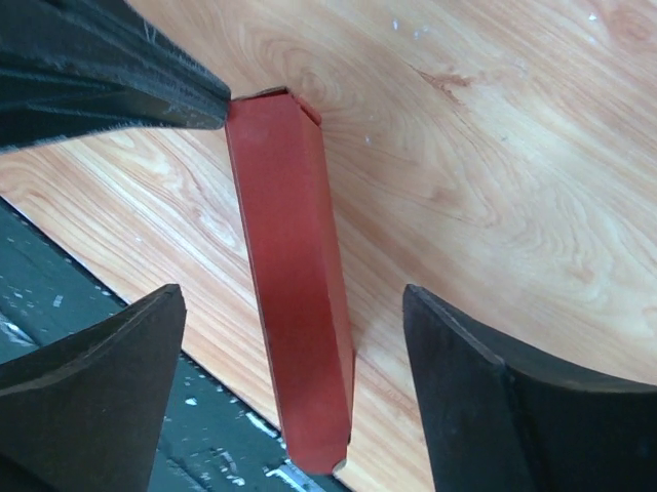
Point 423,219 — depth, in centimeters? About 22.2cm.
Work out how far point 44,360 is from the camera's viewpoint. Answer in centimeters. About 8.0cm.
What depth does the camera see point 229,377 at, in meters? About 0.256m.
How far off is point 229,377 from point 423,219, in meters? About 0.143m.
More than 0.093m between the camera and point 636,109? Yes.
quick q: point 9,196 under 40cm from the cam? Yes.
